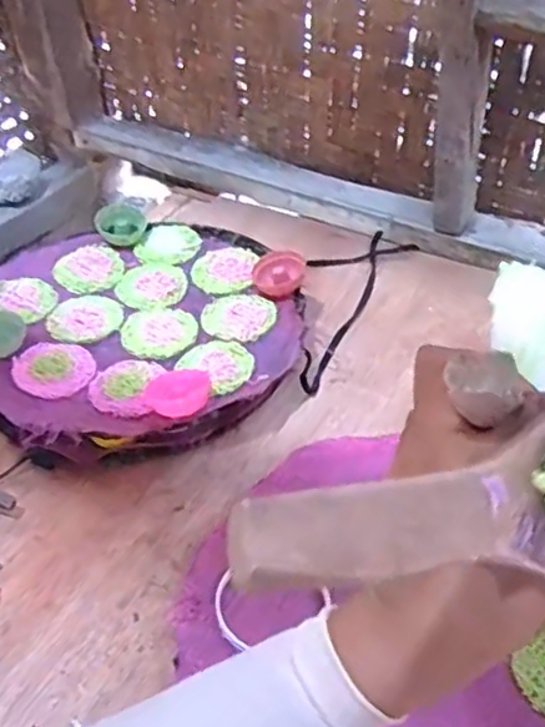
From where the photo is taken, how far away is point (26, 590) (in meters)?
0.598

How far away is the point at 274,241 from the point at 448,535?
883mm

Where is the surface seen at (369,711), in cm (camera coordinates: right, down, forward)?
(3.8, 13.7, 28.2)

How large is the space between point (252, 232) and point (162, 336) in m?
0.349

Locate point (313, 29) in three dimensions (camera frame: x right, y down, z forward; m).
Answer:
(0.059, -0.480, 1.073)

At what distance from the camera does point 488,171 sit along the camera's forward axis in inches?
41.58

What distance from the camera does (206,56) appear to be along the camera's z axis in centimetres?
119.1

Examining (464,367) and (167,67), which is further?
(167,67)

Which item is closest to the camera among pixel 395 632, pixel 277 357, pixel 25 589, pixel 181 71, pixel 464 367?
pixel 464 367

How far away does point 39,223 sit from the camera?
51.60 inches

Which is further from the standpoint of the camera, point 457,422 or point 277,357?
point 277,357

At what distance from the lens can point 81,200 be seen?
1.375 metres

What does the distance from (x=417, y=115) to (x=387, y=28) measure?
123 millimetres

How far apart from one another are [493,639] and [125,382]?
514mm

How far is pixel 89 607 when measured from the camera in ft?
1.919

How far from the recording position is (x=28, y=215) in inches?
50.92

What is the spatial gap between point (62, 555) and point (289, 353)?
0.951 feet

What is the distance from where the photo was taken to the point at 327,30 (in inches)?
42.01

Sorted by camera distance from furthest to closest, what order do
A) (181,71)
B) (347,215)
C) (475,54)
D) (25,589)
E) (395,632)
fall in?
(181,71)
(347,215)
(475,54)
(25,589)
(395,632)

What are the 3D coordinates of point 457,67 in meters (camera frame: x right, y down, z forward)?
(0.217, -0.347, 0.878)

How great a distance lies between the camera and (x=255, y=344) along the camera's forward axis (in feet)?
2.534

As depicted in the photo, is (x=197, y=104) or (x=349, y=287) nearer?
(x=349, y=287)

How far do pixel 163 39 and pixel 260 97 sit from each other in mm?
191
